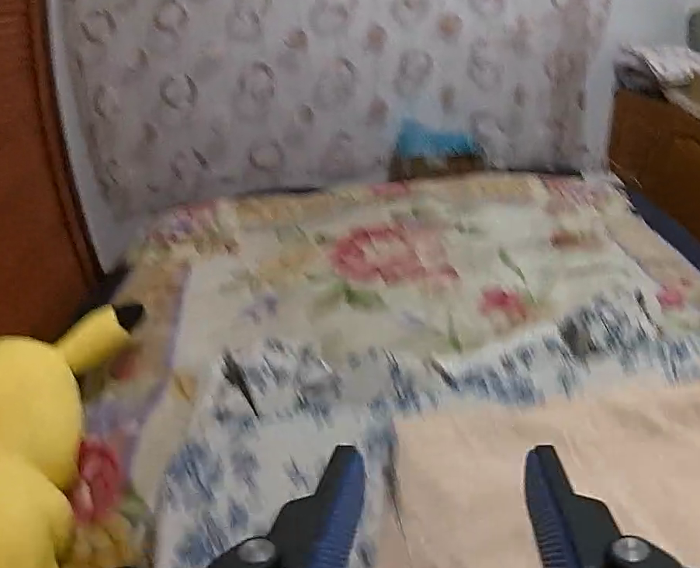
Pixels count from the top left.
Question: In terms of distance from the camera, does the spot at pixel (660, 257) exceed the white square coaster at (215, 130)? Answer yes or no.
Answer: Can't see any white square coaster.

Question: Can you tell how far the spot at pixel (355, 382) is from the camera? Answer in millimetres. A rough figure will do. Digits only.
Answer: 598

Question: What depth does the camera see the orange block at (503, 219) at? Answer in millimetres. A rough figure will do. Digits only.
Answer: Can't see any orange block.

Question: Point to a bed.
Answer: (420, 254)

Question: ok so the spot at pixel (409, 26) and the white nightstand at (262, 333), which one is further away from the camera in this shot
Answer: Not in the image.

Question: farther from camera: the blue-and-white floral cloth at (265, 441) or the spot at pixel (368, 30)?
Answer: spot at pixel (368, 30)

